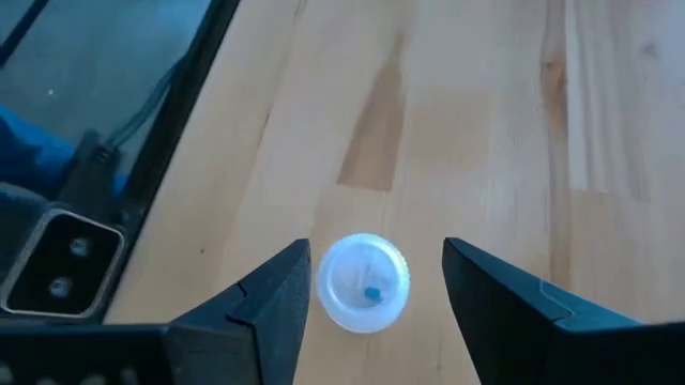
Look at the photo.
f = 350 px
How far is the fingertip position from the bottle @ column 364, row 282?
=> 2.7in
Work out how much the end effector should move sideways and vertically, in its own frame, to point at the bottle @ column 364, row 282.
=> 0.1in to the left, 1.8in down
